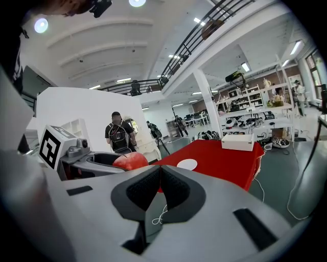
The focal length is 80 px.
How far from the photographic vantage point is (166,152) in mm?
2837

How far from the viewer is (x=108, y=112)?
1.705m

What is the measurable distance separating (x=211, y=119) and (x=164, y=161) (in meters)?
2.201

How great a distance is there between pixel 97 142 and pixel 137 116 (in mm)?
1248

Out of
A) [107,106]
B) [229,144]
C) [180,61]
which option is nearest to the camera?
[229,144]

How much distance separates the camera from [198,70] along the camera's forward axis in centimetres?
194.1

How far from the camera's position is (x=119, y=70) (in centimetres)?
466.5

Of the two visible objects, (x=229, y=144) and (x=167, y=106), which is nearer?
(x=229, y=144)

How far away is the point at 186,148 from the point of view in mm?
861

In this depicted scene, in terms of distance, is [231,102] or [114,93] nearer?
[114,93]

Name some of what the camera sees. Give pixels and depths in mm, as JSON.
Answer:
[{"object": "apple", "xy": [130, 161], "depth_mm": 146}, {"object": "plate", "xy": [187, 164], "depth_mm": 547}]

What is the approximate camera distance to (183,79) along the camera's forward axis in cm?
260.0

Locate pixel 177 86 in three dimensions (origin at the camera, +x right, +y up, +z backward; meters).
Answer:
(0.612, 1.790, -3.064)

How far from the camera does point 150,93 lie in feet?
12.686

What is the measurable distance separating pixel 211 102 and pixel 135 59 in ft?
18.107

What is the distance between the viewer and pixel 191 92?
498.3cm

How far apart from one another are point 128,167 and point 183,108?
20.994ft

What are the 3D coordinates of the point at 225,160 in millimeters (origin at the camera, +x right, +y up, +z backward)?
(420, -216, -405)
